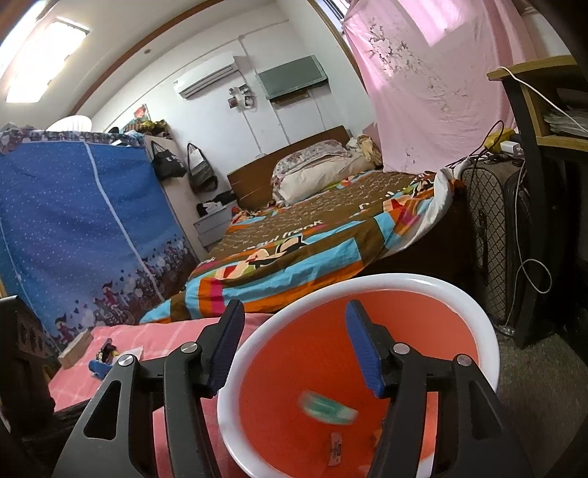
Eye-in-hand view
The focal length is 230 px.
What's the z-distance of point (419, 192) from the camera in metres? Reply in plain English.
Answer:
Along the camera's viewing axis, point (419, 192) is 0.71 meters out.
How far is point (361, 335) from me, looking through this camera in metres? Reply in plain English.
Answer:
The picture puts point (361, 335) at a depth of 0.09 meters.
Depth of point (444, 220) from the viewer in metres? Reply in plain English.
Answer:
The z-distance from the camera to point (444, 220) is 0.51 meters.
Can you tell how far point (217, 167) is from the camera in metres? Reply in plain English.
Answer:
The z-distance from the camera to point (217, 167) is 2.47 meters.
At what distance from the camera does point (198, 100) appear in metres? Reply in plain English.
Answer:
From where the picture was taken, point (198, 100) is about 2.20 meters away.
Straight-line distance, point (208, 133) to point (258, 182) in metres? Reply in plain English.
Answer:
The straight-line distance between point (208, 133) and point (258, 182) is 0.92 meters.
